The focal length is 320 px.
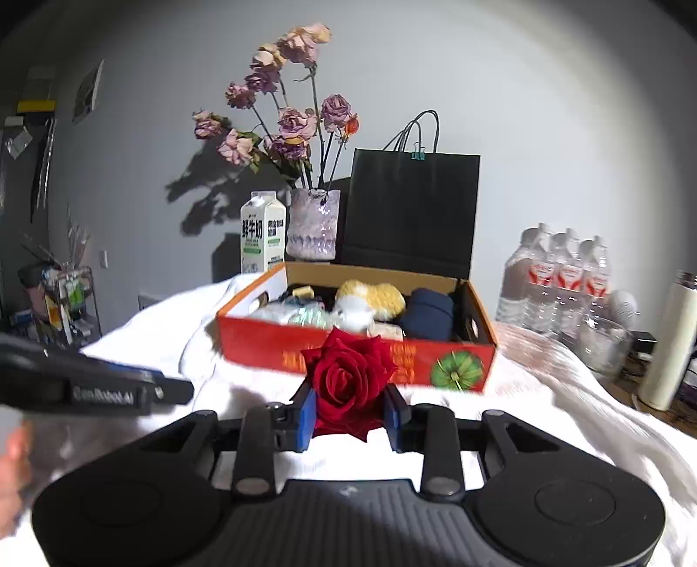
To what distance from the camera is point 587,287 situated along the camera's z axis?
0.515 meters

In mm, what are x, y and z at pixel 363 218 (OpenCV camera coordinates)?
(25, -184, 604)

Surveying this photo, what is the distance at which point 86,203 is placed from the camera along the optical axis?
1.248 metres

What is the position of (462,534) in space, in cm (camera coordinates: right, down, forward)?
(1.9, 3.6, 4.2)

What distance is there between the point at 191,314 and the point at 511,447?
1.633 ft

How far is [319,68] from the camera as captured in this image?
0.632 meters

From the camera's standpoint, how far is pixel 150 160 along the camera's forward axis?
0.956 m

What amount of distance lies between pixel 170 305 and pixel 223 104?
705 mm

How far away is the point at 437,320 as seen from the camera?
421mm

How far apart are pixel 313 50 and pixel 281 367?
483mm

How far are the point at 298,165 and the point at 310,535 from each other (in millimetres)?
662

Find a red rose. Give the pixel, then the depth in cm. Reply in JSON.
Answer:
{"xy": [348, 384], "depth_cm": 13.0}

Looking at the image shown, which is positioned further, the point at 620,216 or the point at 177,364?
the point at 620,216

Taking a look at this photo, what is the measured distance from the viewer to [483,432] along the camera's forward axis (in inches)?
3.35

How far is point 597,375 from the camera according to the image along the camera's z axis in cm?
32.0

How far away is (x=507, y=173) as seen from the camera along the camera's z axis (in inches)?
21.94

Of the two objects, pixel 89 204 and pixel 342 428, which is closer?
pixel 342 428
